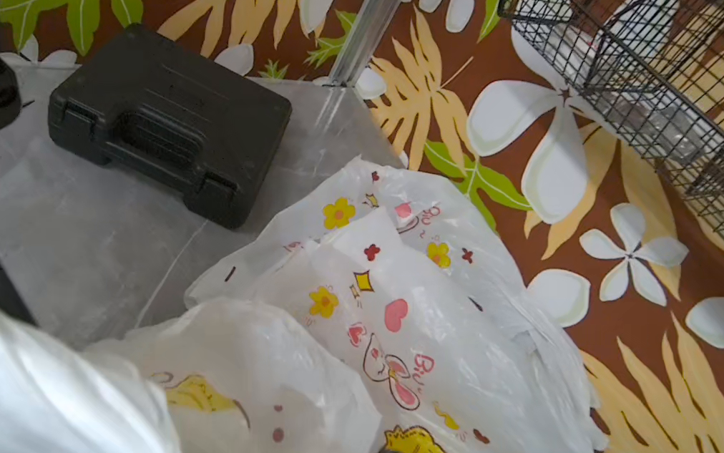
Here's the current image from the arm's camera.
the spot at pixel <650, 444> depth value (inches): 22.1
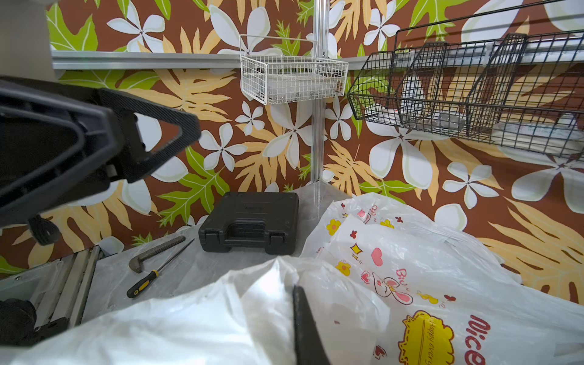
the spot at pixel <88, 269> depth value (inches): 18.8
